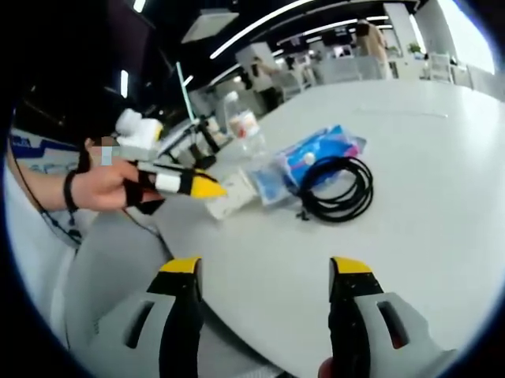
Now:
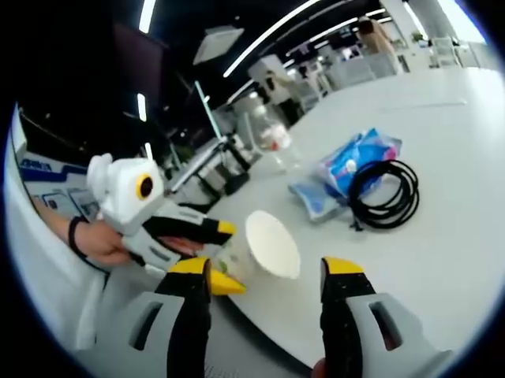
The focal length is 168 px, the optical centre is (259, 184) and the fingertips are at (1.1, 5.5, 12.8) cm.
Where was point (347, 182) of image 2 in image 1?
[302, 173]
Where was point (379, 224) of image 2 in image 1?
[328, 217]
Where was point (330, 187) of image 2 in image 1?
[286, 177]
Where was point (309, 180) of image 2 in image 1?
[269, 168]
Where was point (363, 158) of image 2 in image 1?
[323, 152]
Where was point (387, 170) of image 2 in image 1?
[344, 166]
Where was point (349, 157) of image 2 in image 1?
[308, 150]
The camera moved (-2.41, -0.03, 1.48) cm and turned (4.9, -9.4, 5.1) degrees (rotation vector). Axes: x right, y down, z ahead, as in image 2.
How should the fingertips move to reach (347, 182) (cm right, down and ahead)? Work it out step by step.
Match in image 1: (302, 173)
Lens distortion: too large to triangulate
Depth by eye ≈ 23.0 cm
Right of the camera ≈ 13.3 cm
Down from the camera ≈ -0.4 cm
Offset = (right, down, depth) - fingertips = (13.3, -0.4, 23.0) - (1.1, 5.5, 12.8) = (12.2, -5.9, 10.2) cm
Would the fingertips close on that exact spot? no
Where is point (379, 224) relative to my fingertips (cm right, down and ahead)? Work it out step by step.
Match in image 1: (328, 217)
Lens distortion: too large to triangulate
Depth by eye ≈ 15.4 cm
Right of the camera ≈ 13.9 cm
Down from the camera ≈ 4.6 cm
Offset = (right, down, depth) - fingertips = (13.9, 4.6, 15.4) - (1.1, 5.5, 12.8) = (12.8, -0.9, 2.6) cm
Would the fingertips close on that exact spot? no
